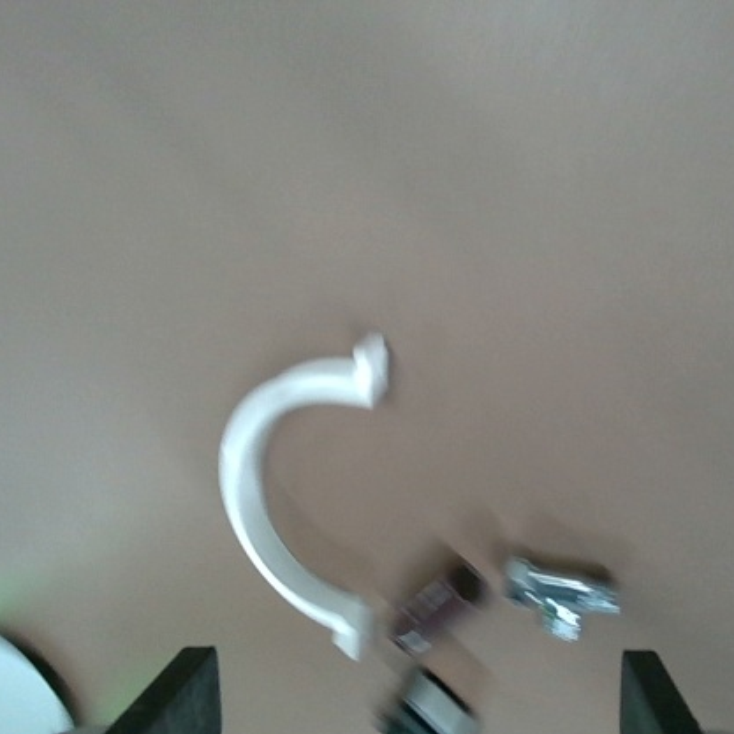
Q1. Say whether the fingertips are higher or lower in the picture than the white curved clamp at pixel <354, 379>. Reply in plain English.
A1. In the picture, the fingertips appear lower than the white curved clamp at pixel <354, 379>.

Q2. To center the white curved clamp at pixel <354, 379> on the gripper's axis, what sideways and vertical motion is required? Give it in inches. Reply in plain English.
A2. To center the white curved clamp at pixel <354, 379> on the tool axis, the gripper moves 1.9 in to the left and 2.8 in up.

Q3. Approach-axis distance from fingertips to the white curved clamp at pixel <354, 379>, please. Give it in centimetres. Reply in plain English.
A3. Moving straight along its axis, the tool tip reaches the level of the white curved clamp at pixel <354, 379> after 20.6 cm.

